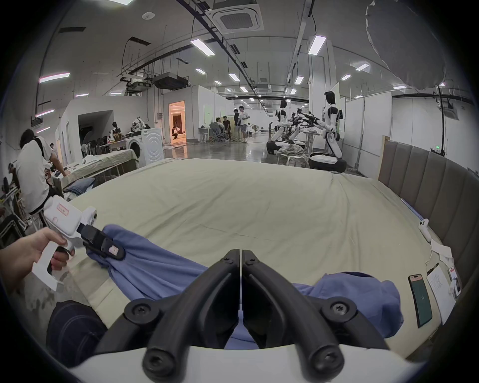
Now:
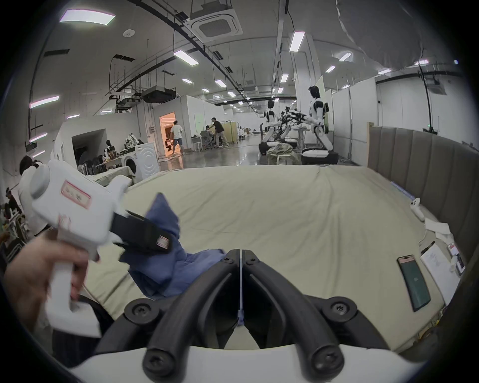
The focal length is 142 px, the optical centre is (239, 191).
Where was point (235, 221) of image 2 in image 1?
[252, 223]
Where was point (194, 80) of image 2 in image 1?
[208, 71]
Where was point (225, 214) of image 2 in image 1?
[240, 214]
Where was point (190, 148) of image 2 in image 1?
[196, 138]
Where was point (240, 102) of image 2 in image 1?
[251, 99]
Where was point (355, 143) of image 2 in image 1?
[364, 153]
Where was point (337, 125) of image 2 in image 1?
[347, 133]
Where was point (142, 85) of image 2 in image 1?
[155, 70]
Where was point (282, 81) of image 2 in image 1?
[296, 82]
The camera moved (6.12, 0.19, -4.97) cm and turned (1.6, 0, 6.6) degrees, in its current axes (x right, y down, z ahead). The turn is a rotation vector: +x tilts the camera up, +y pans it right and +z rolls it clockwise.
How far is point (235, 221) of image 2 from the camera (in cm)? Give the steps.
Match in image 1: (252, 223)
Lens distortion: small
With the camera's turn undone = (252, 223) rotated by (-1.6, 0, -6.6) degrees = (256, 225)
Parallax in x = 256 - 235 = 21 px
Pixels from centre = 256 - 239 = 17 px
Depth = (focal length * move right - pixels from centre * move ahead) / parallax = (142 * 6.12 - 17 * (-4.97)) / 21 = (869.04 - (-84.49)) / 21 = 953.53 / 21 = 45.4 cm
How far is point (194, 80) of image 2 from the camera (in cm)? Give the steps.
Match in image 1: (208, 71)
Lens distortion: too large to triangulate
Estimated depth ≈ 657.6 cm
